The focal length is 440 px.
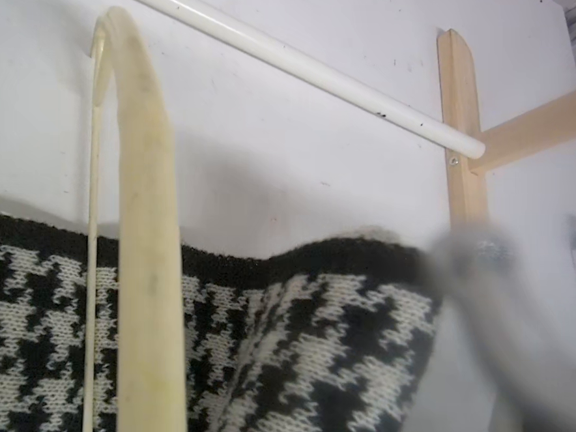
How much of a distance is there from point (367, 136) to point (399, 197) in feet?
0.16

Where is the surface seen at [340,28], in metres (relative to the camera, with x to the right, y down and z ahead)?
(0.033, -0.133, 0.384)

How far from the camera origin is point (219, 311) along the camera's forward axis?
215mm

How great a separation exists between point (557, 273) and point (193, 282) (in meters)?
0.39

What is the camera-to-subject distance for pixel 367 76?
38.9cm

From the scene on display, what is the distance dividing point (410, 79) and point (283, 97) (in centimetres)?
14.4

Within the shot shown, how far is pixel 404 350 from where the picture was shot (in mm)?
135

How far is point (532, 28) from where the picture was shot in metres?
0.60

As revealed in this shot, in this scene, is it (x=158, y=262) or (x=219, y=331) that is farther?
(x=219, y=331)

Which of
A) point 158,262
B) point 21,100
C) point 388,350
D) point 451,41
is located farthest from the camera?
point 451,41

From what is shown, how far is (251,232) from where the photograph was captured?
0.27 m

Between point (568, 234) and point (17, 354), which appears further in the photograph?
point (568, 234)

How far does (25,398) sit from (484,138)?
1.254 ft

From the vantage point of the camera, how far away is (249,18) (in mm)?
324

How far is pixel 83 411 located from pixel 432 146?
343 mm

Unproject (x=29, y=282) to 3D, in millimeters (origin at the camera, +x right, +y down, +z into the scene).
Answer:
(-106, 25, 159)

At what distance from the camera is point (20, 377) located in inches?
5.77

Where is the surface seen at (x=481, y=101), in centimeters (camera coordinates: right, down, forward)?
(16.4, -9.3, 48.4)

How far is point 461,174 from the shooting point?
0.41m

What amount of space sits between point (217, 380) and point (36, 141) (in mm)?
144

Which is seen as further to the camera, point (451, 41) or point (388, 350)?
point (451, 41)

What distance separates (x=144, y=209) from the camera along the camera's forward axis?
8.4 cm

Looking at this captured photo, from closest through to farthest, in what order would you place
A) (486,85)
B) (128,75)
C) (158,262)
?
(158,262) < (128,75) < (486,85)
